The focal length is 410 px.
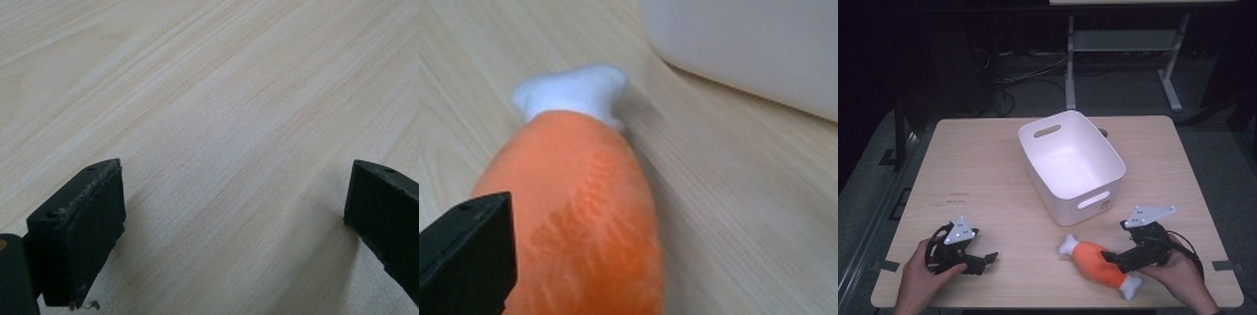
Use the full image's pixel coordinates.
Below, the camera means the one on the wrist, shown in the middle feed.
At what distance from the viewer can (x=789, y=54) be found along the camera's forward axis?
0.519 feet

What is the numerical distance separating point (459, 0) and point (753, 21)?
196 mm

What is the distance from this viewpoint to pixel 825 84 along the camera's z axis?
0.523ft

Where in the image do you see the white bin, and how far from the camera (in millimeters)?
(822,38), 145 millimeters

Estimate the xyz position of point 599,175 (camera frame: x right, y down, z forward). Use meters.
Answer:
(-0.009, 0.006, 0.139)

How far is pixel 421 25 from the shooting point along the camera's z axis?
0.261 m

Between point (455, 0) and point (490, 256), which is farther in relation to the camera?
point (455, 0)

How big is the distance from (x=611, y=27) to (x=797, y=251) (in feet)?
0.515

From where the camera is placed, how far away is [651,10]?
185mm

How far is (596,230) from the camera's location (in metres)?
0.125

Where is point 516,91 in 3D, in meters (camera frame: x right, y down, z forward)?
(-0.050, -0.029, 0.190)

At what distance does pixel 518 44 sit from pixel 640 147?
102 mm

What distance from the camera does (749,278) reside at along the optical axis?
0.510 ft

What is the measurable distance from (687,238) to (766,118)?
7.1 centimetres

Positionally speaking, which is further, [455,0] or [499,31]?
[455,0]

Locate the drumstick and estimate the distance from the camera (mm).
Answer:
[583,238], 123 mm

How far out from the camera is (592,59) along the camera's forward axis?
22.8 centimetres

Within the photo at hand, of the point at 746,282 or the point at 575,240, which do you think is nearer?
the point at 575,240

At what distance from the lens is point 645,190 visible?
14.8 cm
